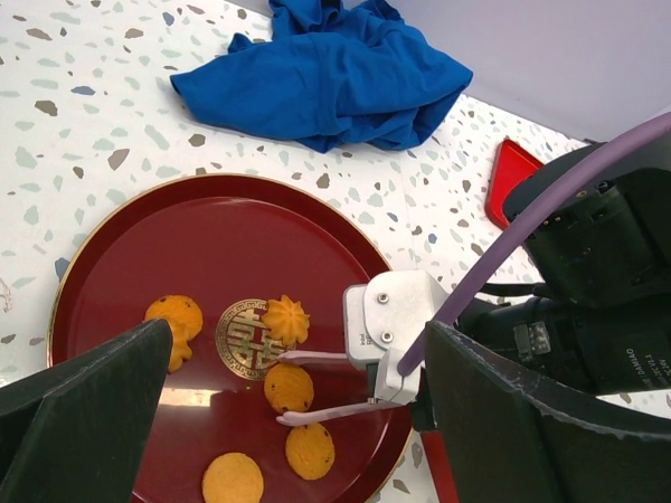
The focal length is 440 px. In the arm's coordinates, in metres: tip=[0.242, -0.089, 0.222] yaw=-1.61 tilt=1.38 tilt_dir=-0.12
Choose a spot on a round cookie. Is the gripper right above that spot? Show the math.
Round cookie: at (232, 485)
Spot straight below the gripper: (188, 424)
Error right in the image ≈ 0.034 m
Error up in the image ≈ -0.040 m
Image right, in the arm's axes = (cos(yaw), sin(yaw)) = (cos(-1.61), sin(-1.61)) = (-0.039, -0.999)
Image up, in the arm's axes = (-sin(yaw), cos(yaw)) = (0.999, -0.039)
Move = error right × image right + error up × image up = 0.034 × (-0.039, -0.999) + (-0.040) × (0.999, -0.039) = (-0.041, -0.032) m
Goal = tip + move = (0.242, -0.089) + (-0.041, -0.032) = (0.201, -0.121) m
Distance to move = √((-0.041)² + (-0.032)²) = 0.052 m
Lined up (within 0.02 m)? 0.052 ≥ 0.02, so no
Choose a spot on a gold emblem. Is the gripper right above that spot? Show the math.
Gold emblem: at (249, 351)
Spot straight below the gripper: (188, 424)
Error right in the image ≈ 0.041 m
Error up in the image ≈ 0.060 m
Image right, in the arm's axes = (cos(yaw), sin(yaw)) = (cos(-1.61), sin(-1.61)) = (-0.039, -0.999)
Image up, in the arm's axes = (-sin(yaw), cos(yaw)) = (0.999, -0.039)
Move = error right × image right + error up × image up = 0.041 × (-0.039, -0.999) + 0.060 × (0.999, -0.039) = (0.058, -0.043) m
Goal = tip + move = (0.242, -0.089) + (0.058, -0.043) = (0.300, -0.132) m
Distance to move = √(0.058² + (-0.043)²) = 0.072 m
Lined up (within 0.02 m)? 0.072 ≥ 0.02, so no
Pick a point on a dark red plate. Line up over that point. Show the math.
Dark red plate: at (227, 241)
Spot straight below the gripper: (188, 424)
Error right in the image ≈ 0.012 m
Error up in the image ≈ 0.158 m
Image right, in the arm's axes = (cos(yaw), sin(yaw)) = (cos(-1.61), sin(-1.61)) = (-0.039, -0.999)
Image up, in the arm's axes = (-sin(yaw), cos(yaw)) = (0.999, -0.039)
Move = error right × image right + error up × image up = 0.012 × (-0.039, -0.999) + 0.158 × (0.999, -0.039) = (0.157, -0.018) m
Goal = tip + move = (0.242, -0.089) + (0.157, -0.018) = (0.399, -0.107) m
Distance to move = √(0.157² + (-0.018)²) = 0.158 m
Lined up before moving (within 0.02 m)? 0.158 ≥ 0.02, so no
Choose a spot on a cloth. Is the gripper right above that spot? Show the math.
Cloth: at (341, 76)
Spot straight below the gripper: (188, 424)
Error right in the image ≈ 0.094 m
Error up in the image ≈ 0.341 m
Image right, in the arm's axes = (cos(yaw), sin(yaw)) = (cos(-1.61), sin(-1.61)) = (-0.039, -0.999)
Image up, in the arm's axes = (-sin(yaw), cos(yaw)) = (0.999, -0.039)
Move = error right × image right + error up × image up = 0.094 × (-0.039, -0.999) + 0.341 × (0.999, -0.039) = (0.337, -0.107) m
Goal = tip + move = (0.242, -0.089) + (0.337, -0.107) = (0.579, -0.196) m
Distance to move = √(0.337² + (-0.107)²) = 0.354 m
Lined up (within 0.02 m)? 0.354 ≥ 0.02, so no
